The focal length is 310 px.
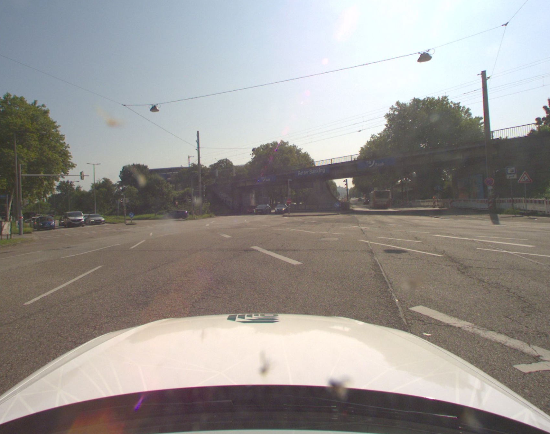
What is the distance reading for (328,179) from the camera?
53.5 meters

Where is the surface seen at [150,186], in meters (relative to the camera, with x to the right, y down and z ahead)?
(-24.43, -5.84, 58.31)

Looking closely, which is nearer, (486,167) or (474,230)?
(474,230)

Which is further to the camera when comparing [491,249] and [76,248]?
[76,248]

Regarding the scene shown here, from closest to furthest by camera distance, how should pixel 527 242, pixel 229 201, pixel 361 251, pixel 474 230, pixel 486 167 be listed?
pixel 361 251, pixel 527 242, pixel 474 230, pixel 486 167, pixel 229 201

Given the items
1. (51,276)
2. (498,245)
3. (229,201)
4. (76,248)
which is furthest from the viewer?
(229,201)

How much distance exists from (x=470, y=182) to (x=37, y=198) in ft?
237

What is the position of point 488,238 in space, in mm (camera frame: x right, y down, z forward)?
(7013, 650, 11171)

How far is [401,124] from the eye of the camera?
72105 millimetres

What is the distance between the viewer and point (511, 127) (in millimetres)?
29449

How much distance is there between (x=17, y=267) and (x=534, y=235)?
16666 mm

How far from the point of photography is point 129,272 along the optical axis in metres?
6.82

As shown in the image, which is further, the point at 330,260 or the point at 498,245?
the point at 498,245

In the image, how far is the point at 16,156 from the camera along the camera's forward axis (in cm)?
2938

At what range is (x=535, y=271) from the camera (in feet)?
20.5

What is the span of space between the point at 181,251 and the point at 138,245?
3112 mm

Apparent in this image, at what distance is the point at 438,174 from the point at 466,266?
62141 mm

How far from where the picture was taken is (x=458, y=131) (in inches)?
2553

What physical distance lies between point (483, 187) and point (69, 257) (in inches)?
1415

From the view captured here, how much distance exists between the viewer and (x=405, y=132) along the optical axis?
233 ft

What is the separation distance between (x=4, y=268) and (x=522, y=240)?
1529cm

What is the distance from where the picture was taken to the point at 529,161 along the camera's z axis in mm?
28761

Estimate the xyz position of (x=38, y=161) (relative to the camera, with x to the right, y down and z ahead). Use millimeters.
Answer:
(-27237, -6267, 33154)
